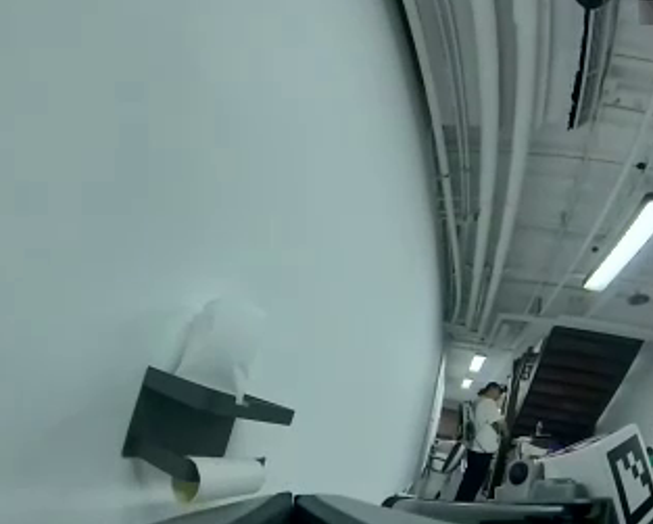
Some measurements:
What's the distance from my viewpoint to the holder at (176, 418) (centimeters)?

Looks like 29.5 cm.

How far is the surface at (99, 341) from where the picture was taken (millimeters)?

The surface at (99, 341) sits about 226 mm away.

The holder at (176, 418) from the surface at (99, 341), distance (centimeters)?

They're about 13.3 cm apart.

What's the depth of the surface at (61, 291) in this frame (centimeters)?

20.1 cm from the camera.

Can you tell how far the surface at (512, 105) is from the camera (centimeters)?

Depth: 140.7 cm.

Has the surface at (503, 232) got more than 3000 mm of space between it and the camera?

no

